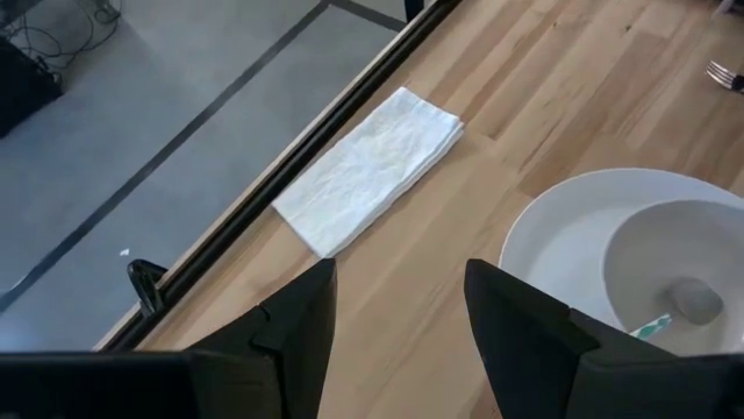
- camera range to the plate (centimetres): 39.6
- camera range to the white napkin (centimetres): 46.0
- the white napkin long side (centimetres): 23.6
